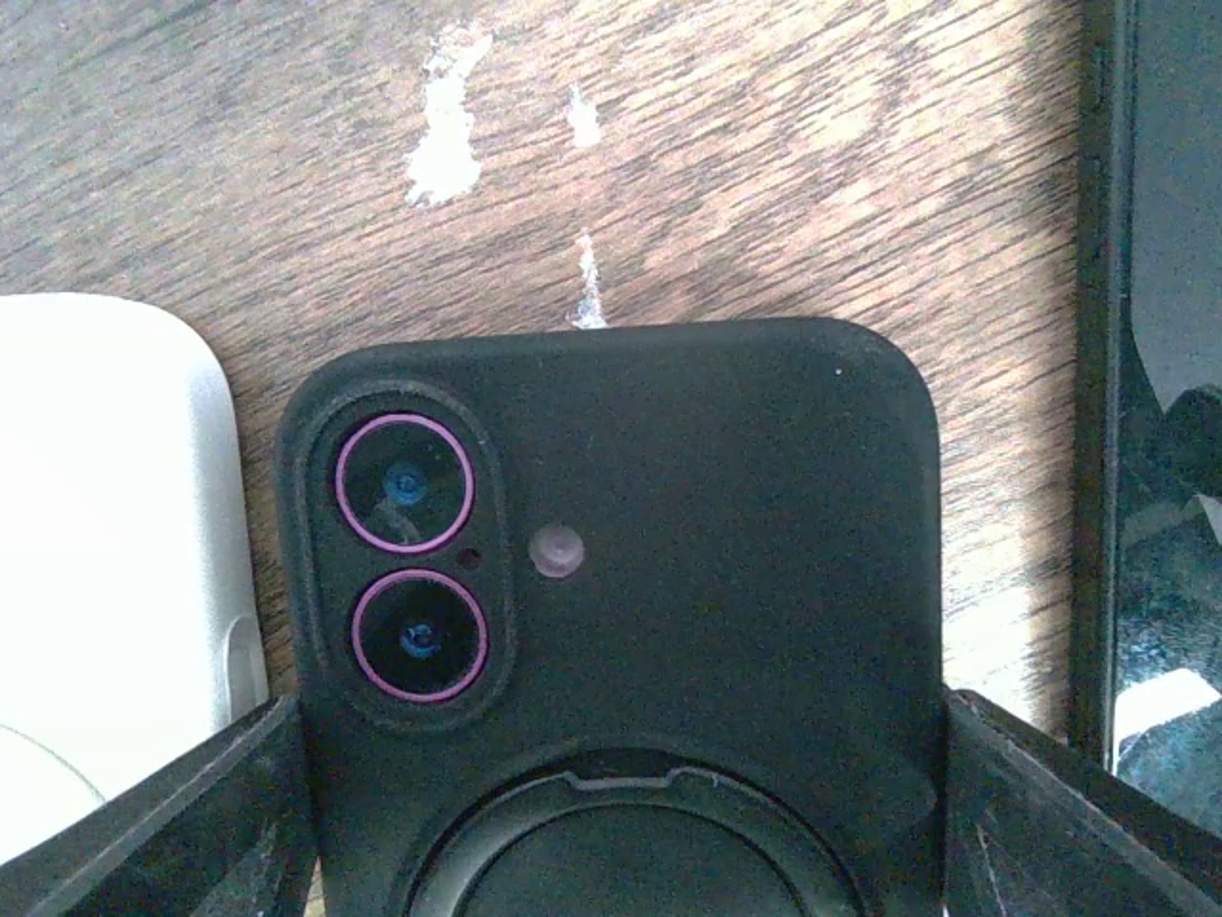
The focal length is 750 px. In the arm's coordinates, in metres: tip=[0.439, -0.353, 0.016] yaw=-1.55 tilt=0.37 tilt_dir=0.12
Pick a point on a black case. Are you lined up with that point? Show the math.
Black case: pixel (739, 639)
Going straight down, the gripper lands at: (623, 737)
Gap right in the image: about 0.013 m
Gap up in the image: about 0.016 m
Image right, in the arm's axes = (cos(yaw), sin(yaw)) = (cos(-1.55), sin(-1.55)) = (0.021, -1.000)
Image up, in the arm's axes = (-sin(yaw), cos(yaw)) = (1.000, 0.021)
Move = gap right * image right + gap up * image up = 0.013 * (0.021, -1.000) + 0.016 * (1.000, 0.021) = (0.016, -0.013) m
Target = tip + move = (0.439, -0.353) + (0.016, -0.013) = (0.455, -0.366) m
Distance to move = sqrt(0.016^2 + (-0.013)^2) = 0.021 m
Lined up (within 0.02 m)? 0.021 >= 0.02, so no
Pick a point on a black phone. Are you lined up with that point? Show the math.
Black phone: pixel (1148, 549)
Going straight down, the gripper lands at: (623, 737)
Gap right in the image: about 0.062 m
Gap up in the image: about 0.025 m
Image right, in the arm's axes = (cos(yaw), sin(yaw)) = (cos(-1.55), sin(-1.55)) = (0.021, -1.000)
Image up, in the arm's axes = (-sin(yaw), cos(yaw)) = (1.000, 0.021)
Move = gap right * image right + gap up * image up = 0.062 * (0.021, -1.000) + 0.025 * (1.000, 0.021) = (0.026, -0.061) m
Target = tip + move = (0.439, -0.353) + (0.026, -0.061) = (0.465, -0.414) m
Distance to move = sqrt(0.026^2 + (-0.061)^2) = 0.066 m
Lined up (within 0.02 m)? 0.066 >= 0.02, so no
